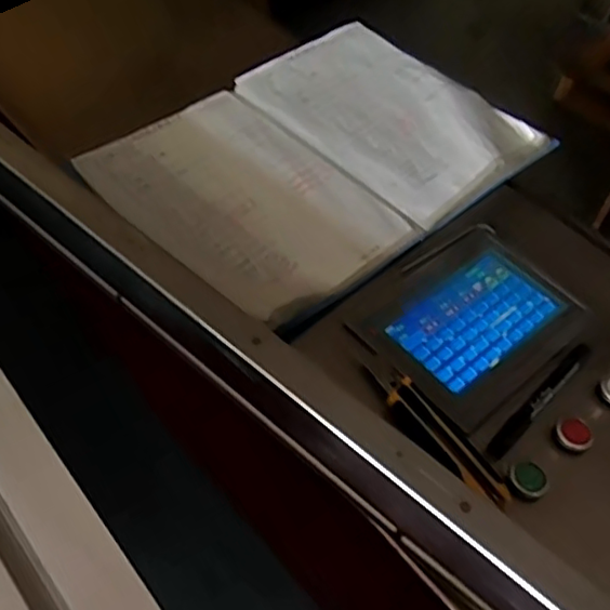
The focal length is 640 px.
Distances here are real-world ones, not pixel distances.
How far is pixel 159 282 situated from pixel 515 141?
0.451 m

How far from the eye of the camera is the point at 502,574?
37.0 cm

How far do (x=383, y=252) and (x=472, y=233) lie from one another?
0.101 meters

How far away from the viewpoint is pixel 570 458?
503 millimetres

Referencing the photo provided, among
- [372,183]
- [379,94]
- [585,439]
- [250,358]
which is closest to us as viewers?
[250,358]

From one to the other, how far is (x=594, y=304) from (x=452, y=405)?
0.607ft

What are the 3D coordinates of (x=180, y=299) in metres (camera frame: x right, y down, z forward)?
(-0.091, -0.004, 0.466)

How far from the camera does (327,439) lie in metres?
0.425

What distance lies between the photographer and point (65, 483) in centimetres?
47.0

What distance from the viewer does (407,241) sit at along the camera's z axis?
2.073 ft

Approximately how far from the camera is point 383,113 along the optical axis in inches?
28.96

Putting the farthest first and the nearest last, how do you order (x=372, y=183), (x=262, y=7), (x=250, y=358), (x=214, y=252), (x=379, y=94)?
1. (x=262, y=7)
2. (x=379, y=94)
3. (x=372, y=183)
4. (x=214, y=252)
5. (x=250, y=358)

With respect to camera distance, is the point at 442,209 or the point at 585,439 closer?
the point at 585,439

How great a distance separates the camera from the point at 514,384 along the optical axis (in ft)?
1.758

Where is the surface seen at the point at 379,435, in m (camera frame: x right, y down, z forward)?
(0.047, 0.083, 0.409)

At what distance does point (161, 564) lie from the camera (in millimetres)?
445

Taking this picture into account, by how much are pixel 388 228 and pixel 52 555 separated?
1.343 feet

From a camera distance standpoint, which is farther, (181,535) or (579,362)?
(579,362)

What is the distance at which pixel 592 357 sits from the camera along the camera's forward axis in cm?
55.4

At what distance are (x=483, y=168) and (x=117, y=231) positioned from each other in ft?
1.294

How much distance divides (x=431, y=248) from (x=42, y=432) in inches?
15.35

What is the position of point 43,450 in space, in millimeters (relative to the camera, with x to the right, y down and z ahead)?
(-197, 110, 485)
